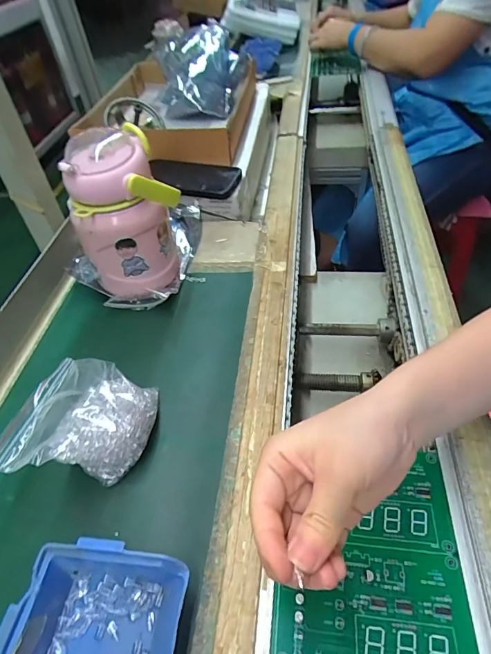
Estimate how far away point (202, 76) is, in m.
0.680
